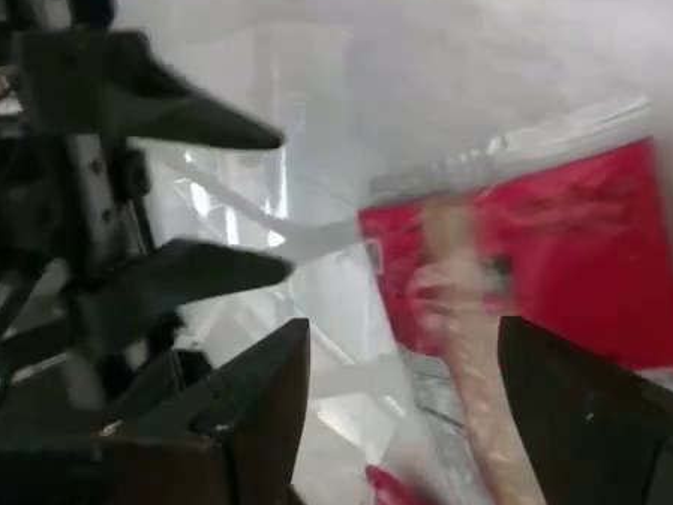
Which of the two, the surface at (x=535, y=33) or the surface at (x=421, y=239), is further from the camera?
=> the surface at (x=421, y=239)
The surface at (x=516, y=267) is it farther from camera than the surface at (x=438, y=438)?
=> no
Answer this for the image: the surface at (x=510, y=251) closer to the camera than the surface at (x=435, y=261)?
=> yes
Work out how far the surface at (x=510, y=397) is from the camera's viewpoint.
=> 9.7 centimetres
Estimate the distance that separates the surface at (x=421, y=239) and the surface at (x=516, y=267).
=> 3.4 centimetres
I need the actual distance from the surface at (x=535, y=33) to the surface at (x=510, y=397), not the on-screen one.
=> 8.2 centimetres
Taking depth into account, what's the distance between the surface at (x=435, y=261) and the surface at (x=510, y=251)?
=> 2.8 centimetres
